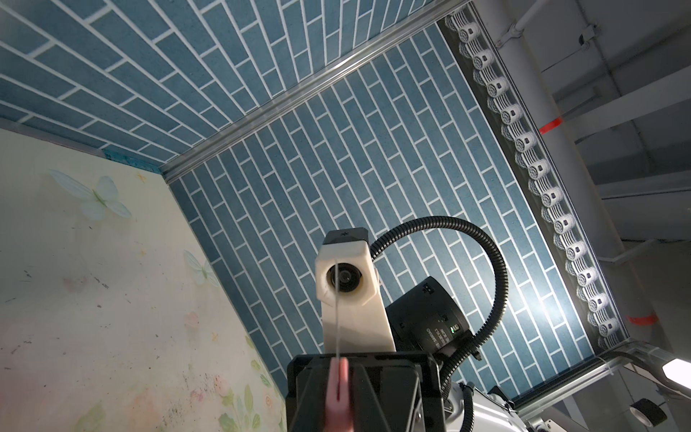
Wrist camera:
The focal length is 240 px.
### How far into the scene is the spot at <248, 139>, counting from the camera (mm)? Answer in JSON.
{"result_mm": 683}

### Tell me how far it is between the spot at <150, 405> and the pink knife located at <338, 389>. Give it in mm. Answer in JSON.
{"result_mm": 396}

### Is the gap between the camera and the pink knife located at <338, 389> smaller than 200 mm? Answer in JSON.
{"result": true}

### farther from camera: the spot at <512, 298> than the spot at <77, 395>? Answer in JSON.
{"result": true}

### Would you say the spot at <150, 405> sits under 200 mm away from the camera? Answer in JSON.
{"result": false}

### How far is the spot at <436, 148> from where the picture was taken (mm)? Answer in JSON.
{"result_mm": 668}

